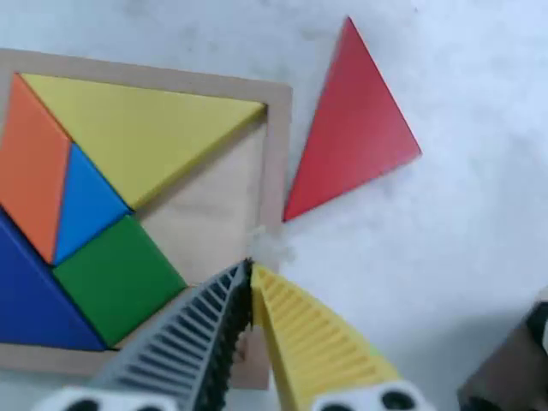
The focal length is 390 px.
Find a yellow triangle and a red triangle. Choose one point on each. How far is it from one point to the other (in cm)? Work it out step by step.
Yellow triangle: pixel (143, 136), depth ≈ 15.1 cm
Red triangle: pixel (360, 137), depth ≈ 16.4 cm
Gap across the image ≈ 8.8 cm
Depth gap = 16.4 - 15.1 = 1.3 cm
Straight-line distance = √(gap across the image² + depth gap²) = √(8.8² + 1.3²) = 8.9 cm
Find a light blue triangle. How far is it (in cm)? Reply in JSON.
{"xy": [92, 205], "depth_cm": 14.5}
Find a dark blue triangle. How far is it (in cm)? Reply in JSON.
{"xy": [38, 316], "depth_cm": 13.9}
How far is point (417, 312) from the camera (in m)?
0.159
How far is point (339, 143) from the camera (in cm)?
16.3
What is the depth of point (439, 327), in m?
0.158
